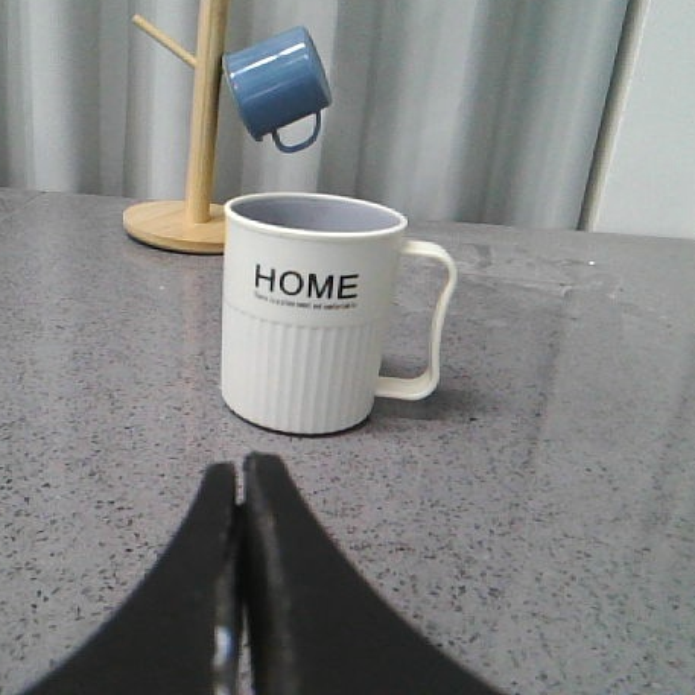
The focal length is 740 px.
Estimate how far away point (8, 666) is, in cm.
20.4
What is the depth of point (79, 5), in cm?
72.5
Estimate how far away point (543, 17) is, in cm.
72.2
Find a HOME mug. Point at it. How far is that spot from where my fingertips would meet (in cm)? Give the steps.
Where the fingertips would meet: at (253, 516), depth: about 11.7 cm
HOME mug: at (309, 257), depth: about 29.6 cm
Ahead = object depth - fingertip depth = 29.6 - 11.7 = 17.9 cm
Right of the fingertips: about 2.3 cm
Down from the fingertips: about -5.4 cm
Distance = sqrt(ahead^2 + right^2 + down^2) = sqrt(17.9^2 + 2.3^2 + (-5.4)^2) = 18.8 cm
